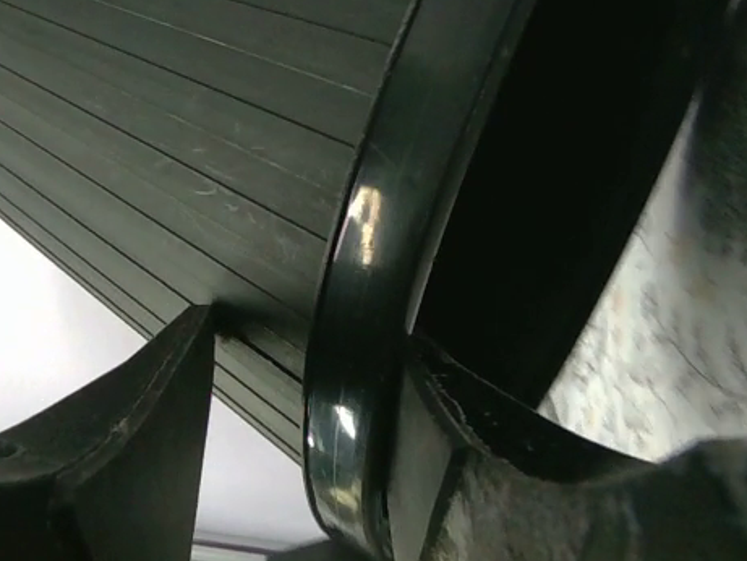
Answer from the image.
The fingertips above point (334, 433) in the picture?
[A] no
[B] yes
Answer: [B]
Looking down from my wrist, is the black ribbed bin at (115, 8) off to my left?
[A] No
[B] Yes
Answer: [B]
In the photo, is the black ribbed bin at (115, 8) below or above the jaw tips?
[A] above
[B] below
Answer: [A]
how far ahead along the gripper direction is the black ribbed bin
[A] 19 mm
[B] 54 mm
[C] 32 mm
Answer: [B]
